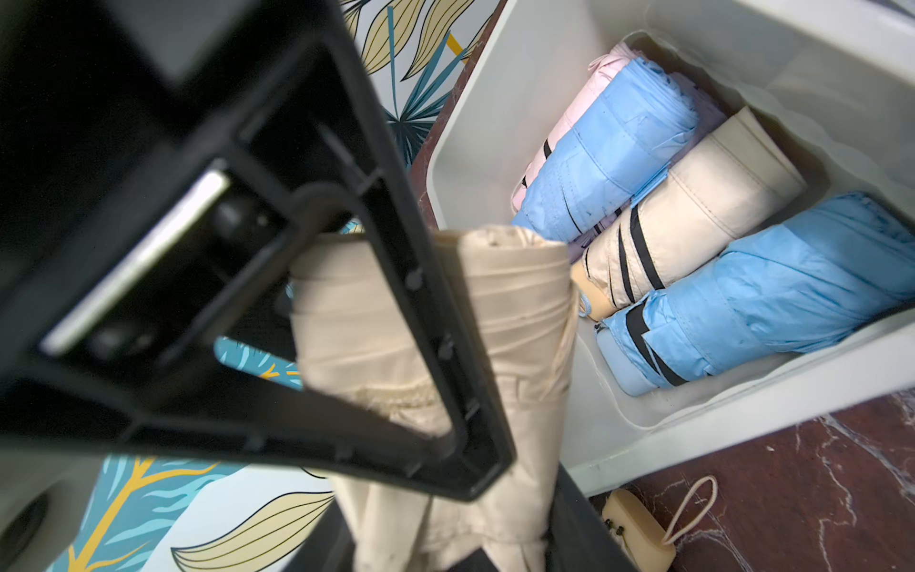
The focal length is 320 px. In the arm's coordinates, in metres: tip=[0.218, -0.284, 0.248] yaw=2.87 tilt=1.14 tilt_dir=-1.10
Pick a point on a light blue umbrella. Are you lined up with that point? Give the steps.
Light blue umbrella: pixel (798, 282)
Going straight down, the gripper lands at: (628, 434)
Offset right in the picture ≈ 0.052 m
Offset up in the picture ≈ 0.067 m
Picture right, in the arm's axes = (cos(yaw), sin(yaw)) = (cos(2.87), sin(2.87)) = (-0.963, 0.268)
Picture up, in the arm's axes = (-sin(yaw), cos(yaw)) = (-0.268, -0.963)
Move = offset right × picture right + offset up × picture up = 0.052 × (-0.963, 0.268) + 0.067 × (-0.268, -0.963) = (-0.068, -0.051) m
Goal = tip + move = (0.218, -0.284) + (-0.068, -0.051) = (0.150, -0.335) m
Length of the move = √((-0.068)² + (-0.051)²) = 0.085 m
Lined up (within 0.02 m)? 0.085 ≥ 0.02, so no
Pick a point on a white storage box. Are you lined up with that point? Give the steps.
White storage box: pixel (821, 66)
Going straight down, the gripper lands at: (628, 434)
Offset right in the picture ≈ 0.084 m
Offset up in the picture ≈ 0.126 m
Picture right, in the arm's axes = (cos(yaw), sin(yaw)) = (cos(2.87), sin(2.87)) = (-0.963, 0.268)
Picture up, in the arm's axes = (-sin(yaw), cos(yaw)) = (-0.268, -0.963)
Move = offset right × picture right + offset up × picture up = 0.084 × (-0.963, 0.268) + 0.126 × (-0.268, -0.963) = (-0.115, -0.099) m
Goal = tip + move = (0.218, -0.284) + (-0.115, -0.099) = (0.103, -0.383) m
Length of the move = √((-0.115)² + (-0.099)²) = 0.152 m
Lined up (within 0.02 m)? 0.152 ≥ 0.02, so no
